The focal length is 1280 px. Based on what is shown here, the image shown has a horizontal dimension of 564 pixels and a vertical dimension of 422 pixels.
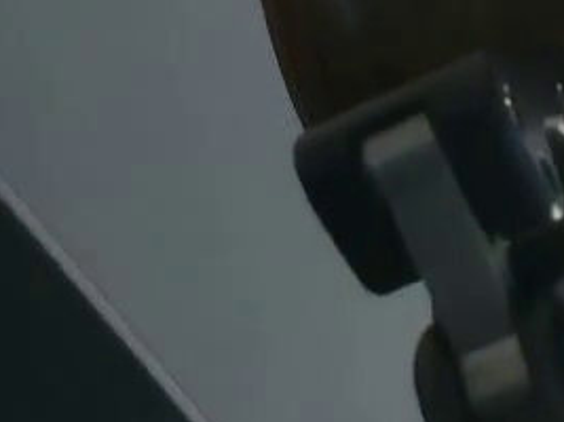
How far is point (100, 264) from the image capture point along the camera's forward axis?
1388mm

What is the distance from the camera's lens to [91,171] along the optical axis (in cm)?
133.9

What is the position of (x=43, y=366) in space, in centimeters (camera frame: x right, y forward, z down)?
(-25.2, 137.5, 16.5)

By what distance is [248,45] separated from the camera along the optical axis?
125.5 cm

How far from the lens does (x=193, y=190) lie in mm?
1332

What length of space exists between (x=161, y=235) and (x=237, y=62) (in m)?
0.212

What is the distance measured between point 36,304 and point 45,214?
0.097 metres

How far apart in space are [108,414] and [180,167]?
295mm

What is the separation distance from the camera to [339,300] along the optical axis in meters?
1.366

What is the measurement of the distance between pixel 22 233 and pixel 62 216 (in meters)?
0.048

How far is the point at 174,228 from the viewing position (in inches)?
53.35

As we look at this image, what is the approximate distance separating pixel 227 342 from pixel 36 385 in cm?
20.5

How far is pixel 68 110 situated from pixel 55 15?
0.097 metres

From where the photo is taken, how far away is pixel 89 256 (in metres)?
1.386

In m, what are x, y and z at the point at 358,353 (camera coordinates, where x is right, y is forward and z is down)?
(0.083, 1.392, 0.156)

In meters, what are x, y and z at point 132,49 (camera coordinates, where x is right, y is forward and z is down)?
(-0.145, 1.274, -0.156)

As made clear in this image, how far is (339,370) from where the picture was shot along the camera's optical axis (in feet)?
4.612

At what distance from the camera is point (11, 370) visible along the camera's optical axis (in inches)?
53.39
